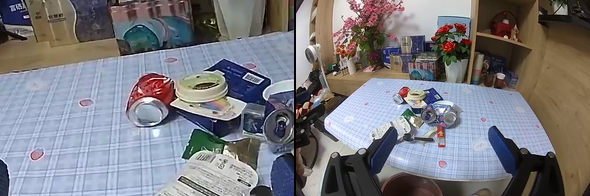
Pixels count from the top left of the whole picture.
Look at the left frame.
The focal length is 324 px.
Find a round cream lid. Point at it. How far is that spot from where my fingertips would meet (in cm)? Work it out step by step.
Where the fingertips would meet: pixel (135, 148), depth: about 13.1 cm
Round cream lid: pixel (201, 86), depth: about 51.2 cm
Forward = object depth - fingertip depth = 51.2 - 13.1 = 38.1 cm
Right of the fingertips: about 10.5 cm
Down from the fingertips: about 0.2 cm
Distance = sqrt(forward^2 + right^2 + down^2) = sqrt(38.1^2 + 10.5^2 + 0.2^2) = 39.5 cm
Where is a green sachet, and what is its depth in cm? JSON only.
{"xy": [201, 143], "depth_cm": 47.2}
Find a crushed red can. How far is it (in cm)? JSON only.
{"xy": [150, 101], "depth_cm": 52.4}
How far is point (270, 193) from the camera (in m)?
0.350
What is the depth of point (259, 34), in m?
0.841
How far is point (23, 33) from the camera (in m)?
1.107
